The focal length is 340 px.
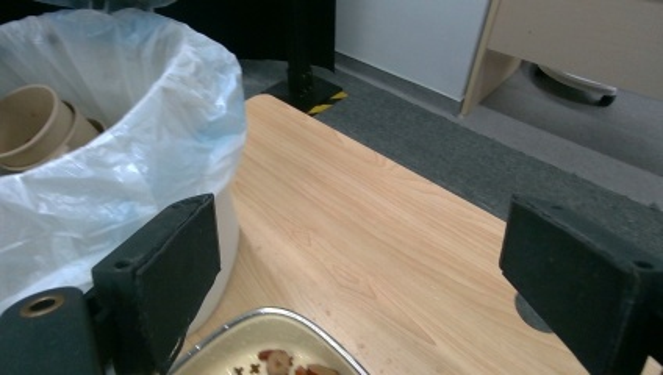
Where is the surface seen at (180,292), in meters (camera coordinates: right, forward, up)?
(-0.033, 0.074, -0.023)

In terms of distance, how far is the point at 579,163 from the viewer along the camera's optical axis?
133.0 centimetres

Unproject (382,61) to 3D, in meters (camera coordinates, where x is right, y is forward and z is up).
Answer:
(0.261, 1.710, 0.633)

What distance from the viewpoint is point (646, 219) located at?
113.9 centimetres

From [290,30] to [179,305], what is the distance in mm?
1600

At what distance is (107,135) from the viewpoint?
17.5 centimetres

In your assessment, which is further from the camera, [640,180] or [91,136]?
[640,180]

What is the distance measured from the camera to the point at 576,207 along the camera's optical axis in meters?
1.188

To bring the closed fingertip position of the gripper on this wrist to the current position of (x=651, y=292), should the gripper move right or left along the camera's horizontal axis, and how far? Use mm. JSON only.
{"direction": "right", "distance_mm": 47}

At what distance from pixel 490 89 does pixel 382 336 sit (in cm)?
162.5

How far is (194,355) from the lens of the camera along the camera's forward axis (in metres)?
0.208

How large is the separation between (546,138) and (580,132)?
16.3 centimetres

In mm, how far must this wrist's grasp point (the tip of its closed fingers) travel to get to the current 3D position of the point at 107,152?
139

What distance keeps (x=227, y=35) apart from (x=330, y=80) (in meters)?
0.556

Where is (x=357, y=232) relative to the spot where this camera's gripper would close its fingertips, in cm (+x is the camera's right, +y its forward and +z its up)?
(2.4, 31.0, -4.9)

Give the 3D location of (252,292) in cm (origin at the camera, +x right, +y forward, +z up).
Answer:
(-8.5, 37.1, -11.6)

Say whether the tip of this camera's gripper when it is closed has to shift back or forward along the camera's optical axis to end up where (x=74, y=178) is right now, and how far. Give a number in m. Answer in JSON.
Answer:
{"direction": "forward", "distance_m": 0.051}

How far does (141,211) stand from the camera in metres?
0.182

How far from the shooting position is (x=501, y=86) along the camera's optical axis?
5.654 feet

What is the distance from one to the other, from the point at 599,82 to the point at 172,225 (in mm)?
1470

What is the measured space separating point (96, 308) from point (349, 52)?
1926mm

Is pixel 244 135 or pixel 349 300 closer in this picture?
pixel 244 135

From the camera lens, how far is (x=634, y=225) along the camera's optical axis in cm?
112.6

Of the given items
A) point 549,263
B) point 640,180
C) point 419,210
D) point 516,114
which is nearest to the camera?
point 549,263

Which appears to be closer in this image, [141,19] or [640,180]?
[141,19]

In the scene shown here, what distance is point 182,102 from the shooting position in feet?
0.730

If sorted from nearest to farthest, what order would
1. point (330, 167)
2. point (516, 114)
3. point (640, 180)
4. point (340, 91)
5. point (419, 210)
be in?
point (419, 210) → point (330, 167) → point (640, 180) → point (516, 114) → point (340, 91)
